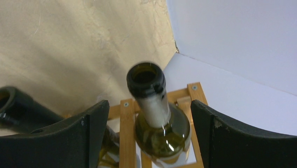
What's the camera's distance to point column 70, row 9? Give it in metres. 0.188m.
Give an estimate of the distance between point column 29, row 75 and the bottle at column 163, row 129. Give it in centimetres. 17.2cm.
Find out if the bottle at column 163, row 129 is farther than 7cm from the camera Yes.
